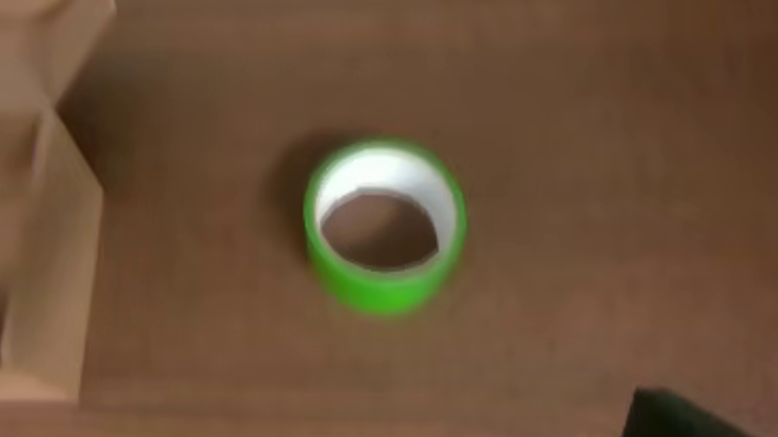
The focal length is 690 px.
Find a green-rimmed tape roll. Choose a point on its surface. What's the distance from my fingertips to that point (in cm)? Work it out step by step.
Where the fingertips would meet: pixel (295, 417), depth ≈ 9.5 cm
Green-rimmed tape roll: pixel (384, 166), depth ≈ 41.6 cm
Ahead = object depth − fingertip depth = 41.6 − 9.5 = 32.1 cm
Right of the fingertips ≈ 5.3 cm
Down from the fingertips ≈ -3.4 cm
Straight-line distance = √(ahead² + right² + down²) = √(32.1² + 5.3² + (-3.4)²) = 32.7 cm
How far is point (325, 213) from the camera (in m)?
0.43
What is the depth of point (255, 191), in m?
0.45
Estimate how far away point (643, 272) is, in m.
0.42
